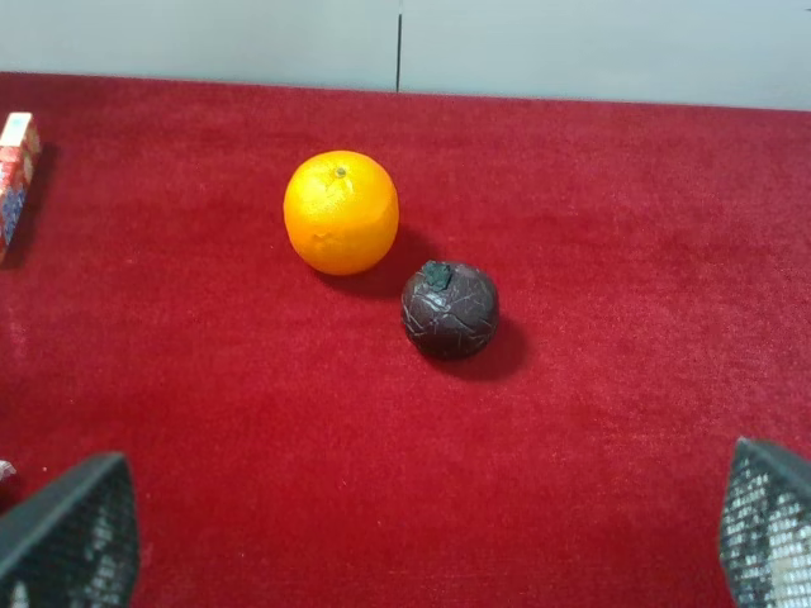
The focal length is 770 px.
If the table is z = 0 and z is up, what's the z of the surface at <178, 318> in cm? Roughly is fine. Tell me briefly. It's 0 cm up.
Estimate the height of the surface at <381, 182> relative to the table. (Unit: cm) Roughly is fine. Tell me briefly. It's 6 cm up.
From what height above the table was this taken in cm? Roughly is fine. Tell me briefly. The camera is at 38 cm.
